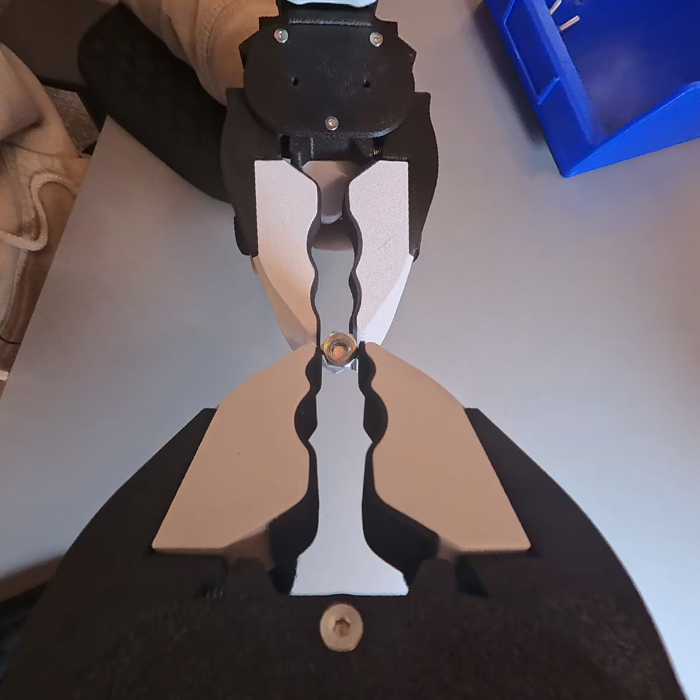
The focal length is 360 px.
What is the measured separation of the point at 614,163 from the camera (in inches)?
13.20

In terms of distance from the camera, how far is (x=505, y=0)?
12.29 inches

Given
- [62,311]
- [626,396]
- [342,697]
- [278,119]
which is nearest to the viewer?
[342,697]

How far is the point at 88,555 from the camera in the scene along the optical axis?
0.059m

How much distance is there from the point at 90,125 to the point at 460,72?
0.695 metres

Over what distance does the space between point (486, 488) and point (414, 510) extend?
0.054ft

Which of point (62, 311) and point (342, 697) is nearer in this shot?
point (342, 697)

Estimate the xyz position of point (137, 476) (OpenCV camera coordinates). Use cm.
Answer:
(-4.5, 2.7, 7.4)

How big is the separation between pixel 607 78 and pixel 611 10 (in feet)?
0.244

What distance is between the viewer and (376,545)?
7.3 cm

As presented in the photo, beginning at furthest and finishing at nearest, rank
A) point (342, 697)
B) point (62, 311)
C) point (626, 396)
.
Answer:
point (626, 396) > point (62, 311) > point (342, 697)

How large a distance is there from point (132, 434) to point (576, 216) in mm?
394

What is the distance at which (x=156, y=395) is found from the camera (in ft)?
0.832

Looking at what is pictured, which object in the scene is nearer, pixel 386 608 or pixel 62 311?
pixel 386 608

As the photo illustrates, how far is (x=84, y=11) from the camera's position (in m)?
0.386

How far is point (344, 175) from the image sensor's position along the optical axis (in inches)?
7.23

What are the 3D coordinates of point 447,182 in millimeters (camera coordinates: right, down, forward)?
(81, -138, 316)

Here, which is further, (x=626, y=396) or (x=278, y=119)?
(x=626, y=396)

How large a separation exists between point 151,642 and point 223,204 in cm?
29.4

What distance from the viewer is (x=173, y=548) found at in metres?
0.060

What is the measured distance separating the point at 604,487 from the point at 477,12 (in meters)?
0.425

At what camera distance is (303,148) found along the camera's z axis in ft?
0.538

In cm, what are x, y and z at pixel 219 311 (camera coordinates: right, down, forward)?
(-9.8, -2.7, 27.1)
